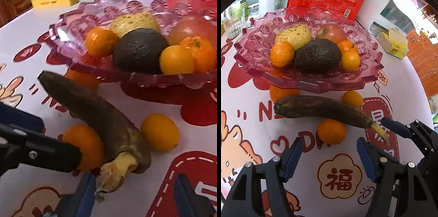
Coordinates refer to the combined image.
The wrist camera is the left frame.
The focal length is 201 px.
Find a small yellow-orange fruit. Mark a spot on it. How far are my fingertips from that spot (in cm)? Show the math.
Where the fingertips would meet: at (136, 181), depth ≈ 12.9 cm
Small yellow-orange fruit: at (160, 131), depth ≈ 16.6 cm
Forward = object depth − fingertip depth = 16.6 − 12.9 = 3.7 cm
Right of the fingertips ≈ 2.1 cm
Down from the fingertips ≈ -3.2 cm
Total distance = √(forward² + right² + down²) = √(3.7² + 2.1² + (-3.2)²) = 5.3 cm
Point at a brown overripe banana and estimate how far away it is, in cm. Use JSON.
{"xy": [98, 110], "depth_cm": 17.0}
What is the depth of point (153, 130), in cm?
16.8
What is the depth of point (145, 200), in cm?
15.6
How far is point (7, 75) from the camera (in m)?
0.289
